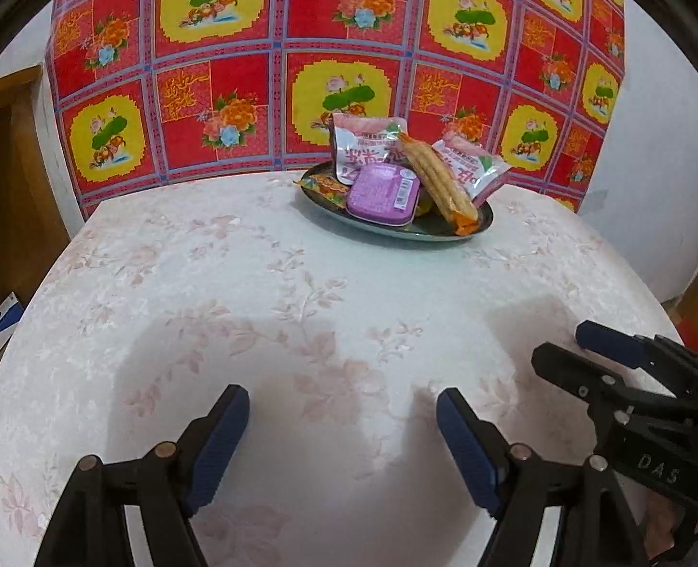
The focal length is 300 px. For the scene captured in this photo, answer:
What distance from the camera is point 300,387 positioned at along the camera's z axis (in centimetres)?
12.6

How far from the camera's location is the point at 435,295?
0.179 m

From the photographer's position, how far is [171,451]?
6.3cm

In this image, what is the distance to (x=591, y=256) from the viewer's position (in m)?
0.247

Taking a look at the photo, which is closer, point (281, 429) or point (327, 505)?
point (327, 505)

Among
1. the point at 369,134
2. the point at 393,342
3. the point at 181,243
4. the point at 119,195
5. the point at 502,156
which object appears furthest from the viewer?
the point at 502,156

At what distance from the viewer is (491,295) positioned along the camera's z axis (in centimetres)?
18.4

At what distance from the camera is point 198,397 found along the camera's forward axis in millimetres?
115

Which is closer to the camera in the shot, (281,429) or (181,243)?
(281,429)

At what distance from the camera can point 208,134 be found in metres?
0.285

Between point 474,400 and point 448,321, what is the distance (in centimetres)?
5.1

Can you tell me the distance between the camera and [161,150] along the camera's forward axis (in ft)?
0.910

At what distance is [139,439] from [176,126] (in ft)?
1.061

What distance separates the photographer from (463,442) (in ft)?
0.271

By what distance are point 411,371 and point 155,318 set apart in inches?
5.76

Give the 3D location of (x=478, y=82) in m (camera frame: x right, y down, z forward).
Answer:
(0.168, -0.265, 0.293)

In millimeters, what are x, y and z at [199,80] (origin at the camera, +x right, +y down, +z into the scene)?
(-159, -227, 237)

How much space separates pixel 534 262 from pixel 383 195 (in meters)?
0.146

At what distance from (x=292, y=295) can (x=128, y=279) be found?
0.407 feet

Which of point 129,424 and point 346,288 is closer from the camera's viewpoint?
point 129,424

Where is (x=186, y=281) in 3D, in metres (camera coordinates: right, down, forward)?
(-0.105, -0.003, 0.171)

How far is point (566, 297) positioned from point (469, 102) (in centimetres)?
27.6

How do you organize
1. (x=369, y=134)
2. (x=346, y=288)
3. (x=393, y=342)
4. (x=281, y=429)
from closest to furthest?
(x=281, y=429) → (x=393, y=342) → (x=346, y=288) → (x=369, y=134)
